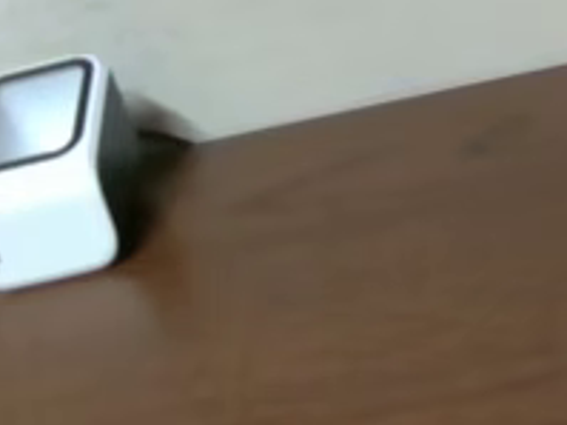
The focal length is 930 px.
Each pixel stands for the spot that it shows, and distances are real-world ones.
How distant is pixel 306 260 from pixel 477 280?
0.096 m

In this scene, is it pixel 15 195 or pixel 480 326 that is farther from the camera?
pixel 15 195

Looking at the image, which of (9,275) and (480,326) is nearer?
(480,326)

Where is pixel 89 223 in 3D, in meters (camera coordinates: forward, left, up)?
(0.506, 0.098, -0.006)

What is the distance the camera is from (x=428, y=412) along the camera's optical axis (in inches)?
13.51

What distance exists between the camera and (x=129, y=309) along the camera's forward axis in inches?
18.88

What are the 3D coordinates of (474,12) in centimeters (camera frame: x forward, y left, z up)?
(56.2, -11.9, 12.3)

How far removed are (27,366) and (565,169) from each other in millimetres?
280

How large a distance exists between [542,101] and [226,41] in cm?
20.3

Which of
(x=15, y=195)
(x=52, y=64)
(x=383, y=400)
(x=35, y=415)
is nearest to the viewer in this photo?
(x=383, y=400)

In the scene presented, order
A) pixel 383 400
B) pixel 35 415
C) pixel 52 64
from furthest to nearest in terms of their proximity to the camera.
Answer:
pixel 52 64 → pixel 35 415 → pixel 383 400

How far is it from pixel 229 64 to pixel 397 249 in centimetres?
21.4

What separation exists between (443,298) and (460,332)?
0.086 feet

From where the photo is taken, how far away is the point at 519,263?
40.4 centimetres

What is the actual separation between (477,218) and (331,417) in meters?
0.138

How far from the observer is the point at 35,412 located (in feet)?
1.413

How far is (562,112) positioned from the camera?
0.511 meters

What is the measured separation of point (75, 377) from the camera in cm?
44.3

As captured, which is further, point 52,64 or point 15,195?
point 52,64

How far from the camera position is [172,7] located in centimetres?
59.3

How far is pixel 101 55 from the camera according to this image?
61.7 cm

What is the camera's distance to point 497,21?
0.562m

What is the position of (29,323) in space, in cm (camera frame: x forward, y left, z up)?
(50.0, 12.6, -5.7)
